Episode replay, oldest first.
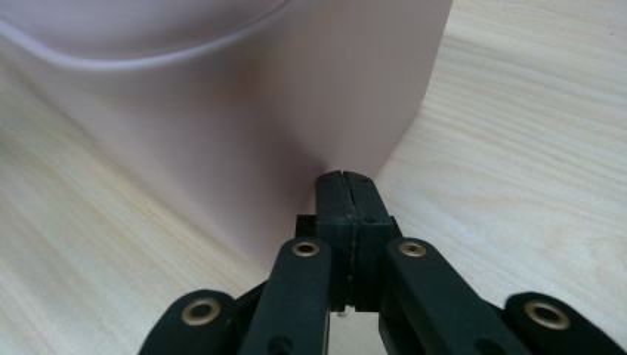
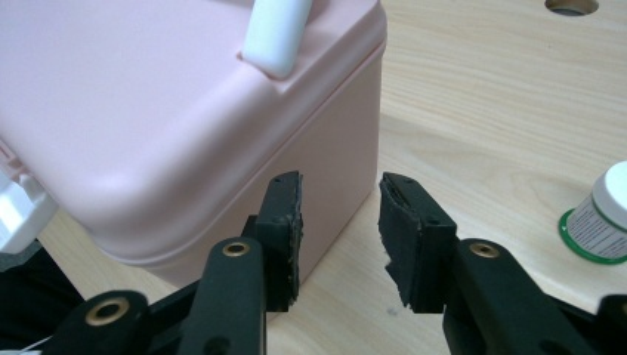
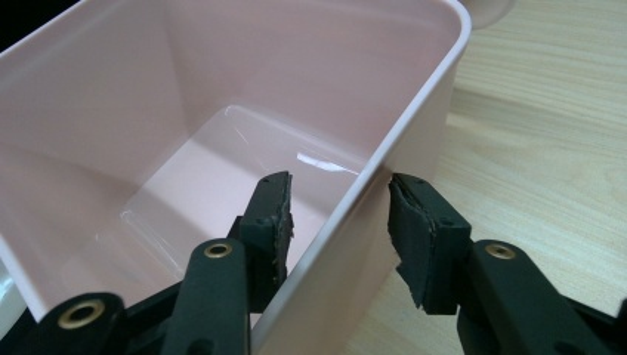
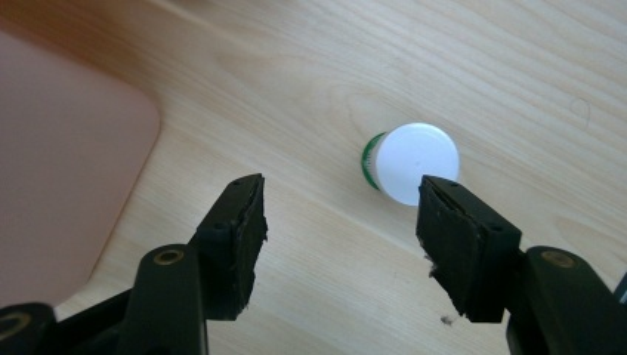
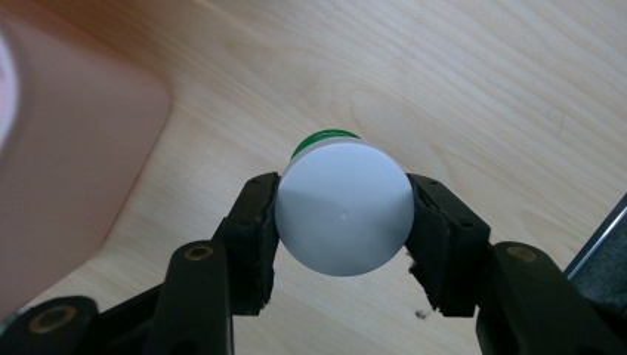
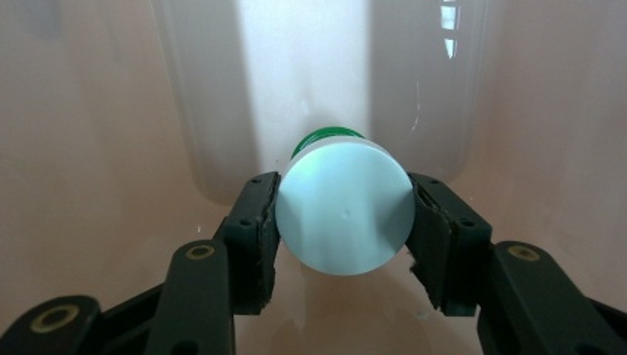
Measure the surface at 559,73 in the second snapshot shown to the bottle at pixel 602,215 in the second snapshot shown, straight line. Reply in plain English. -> Straight-line distance, the surface at 559,73 in the second snapshot shown to the bottle at pixel 602,215 in the second snapshot shown: 18.3 cm.
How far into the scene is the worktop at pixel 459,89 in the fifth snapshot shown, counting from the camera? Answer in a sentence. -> The z-distance from the camera to the worktop at pixel 459,89 in the fifth snapshot shown is 21.8 cm.
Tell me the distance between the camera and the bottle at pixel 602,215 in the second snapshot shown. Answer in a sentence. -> The distance from the camera to the bottle at pixel 602,215 in the second snapshot shown comes out to 17.3 cm.
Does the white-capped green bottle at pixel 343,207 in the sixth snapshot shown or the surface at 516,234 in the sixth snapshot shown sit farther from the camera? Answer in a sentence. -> Depth comparison of the white-capped green bottle at pixel 343,207 in the sixth snapshot shown and the surface at 516,234 in the sixth snapshot shown: the farther is the surface at 516,234 in the sixth snapshot shown.
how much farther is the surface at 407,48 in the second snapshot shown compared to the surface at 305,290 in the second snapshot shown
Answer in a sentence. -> Behind the surface at 305,290 in the second snapshot shown, at a greater camera distance, sits the surface at 407,48 in the second snapshot shown, by 13.5 cm.
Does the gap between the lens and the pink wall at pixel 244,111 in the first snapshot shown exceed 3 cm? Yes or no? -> Yes
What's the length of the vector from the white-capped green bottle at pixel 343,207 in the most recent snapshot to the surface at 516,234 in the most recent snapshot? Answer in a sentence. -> Between the white-capped green bottle at pixel 343,207 in the most recent snapshot and the surface at 516,234 in the most recent snapshot, the distance is 15.1 cm.
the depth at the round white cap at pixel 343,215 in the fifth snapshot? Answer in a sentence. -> The distance between the lens and the round white cap at pixel 343,215 in the fifth snapshot is 8.9 cm.
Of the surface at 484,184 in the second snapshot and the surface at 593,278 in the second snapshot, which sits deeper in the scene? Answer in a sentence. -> Of the pair the surface at 484,184 in the second snapshot and the surface at 593,278 in the second snapshot, the one farther out is the surface at 484,184 in the second snapshot.
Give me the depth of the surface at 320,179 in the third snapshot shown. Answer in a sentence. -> The surface at 320,179 in the third snapshot shown appears at a camera distance of 23.8 cm.
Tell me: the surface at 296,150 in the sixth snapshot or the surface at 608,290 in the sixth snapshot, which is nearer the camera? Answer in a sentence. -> Measured from the camera, the closer of the surface at 296,150 in the sixth snapshot and the surface at 608,290 in the sixth snapshot is the surface at 296,150 in the sixth snapshot.
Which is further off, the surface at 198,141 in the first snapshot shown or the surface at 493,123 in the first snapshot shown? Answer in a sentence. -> Of the surface at 198,141 in the first snapshot shown and the surface at 493,123 in the first snapshot shown, the one sitting further away is the surface at 493,123 in the first snapshot shown.
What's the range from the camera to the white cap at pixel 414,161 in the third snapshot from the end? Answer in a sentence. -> The z-distance from the camera to the white cap at pixel 414,161 in the third snapshot from the end is 15.2 cm.
